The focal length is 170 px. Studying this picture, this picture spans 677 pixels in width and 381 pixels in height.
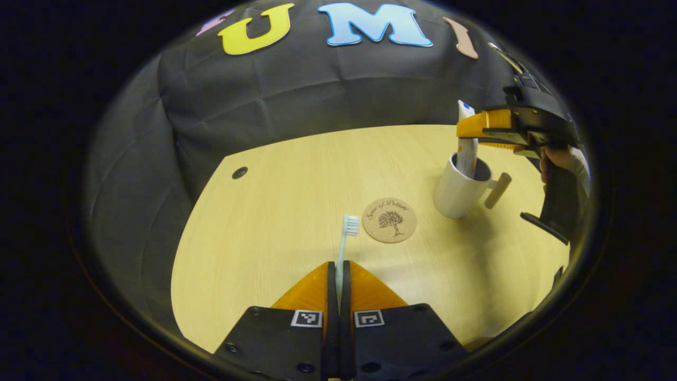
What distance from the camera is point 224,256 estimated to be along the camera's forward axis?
0.982 feet

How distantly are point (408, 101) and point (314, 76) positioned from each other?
0.36 metres

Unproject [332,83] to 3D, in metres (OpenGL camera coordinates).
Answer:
(-0.020, 0.449, -0.482)

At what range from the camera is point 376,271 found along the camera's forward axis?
10.01 inches

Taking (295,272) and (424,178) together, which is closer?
(295,272)

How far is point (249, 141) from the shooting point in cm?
64.8

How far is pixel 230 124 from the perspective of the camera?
566 millimetres

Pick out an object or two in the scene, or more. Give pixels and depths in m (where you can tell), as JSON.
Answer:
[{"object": "white cup", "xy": [455, 193]}, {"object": "pale wooden worktop", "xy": [275, 211], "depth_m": 0.375}, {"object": "round cork coaster", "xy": [390, 220], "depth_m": 0.320}]

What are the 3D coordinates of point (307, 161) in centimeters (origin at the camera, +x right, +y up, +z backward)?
(-9.4, 11.4, -49.5)

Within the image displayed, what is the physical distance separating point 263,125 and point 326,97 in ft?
0.94

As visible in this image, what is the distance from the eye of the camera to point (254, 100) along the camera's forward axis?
1.641ft

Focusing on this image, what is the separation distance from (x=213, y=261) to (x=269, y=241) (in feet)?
0.55

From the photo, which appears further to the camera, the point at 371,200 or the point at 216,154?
the point at 216,154

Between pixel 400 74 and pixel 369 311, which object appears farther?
pixel 400 74

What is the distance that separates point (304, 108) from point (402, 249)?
2.002 ft

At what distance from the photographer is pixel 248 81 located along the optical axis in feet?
1.40

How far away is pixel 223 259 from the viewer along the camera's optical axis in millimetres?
295

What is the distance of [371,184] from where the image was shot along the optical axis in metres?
0.39
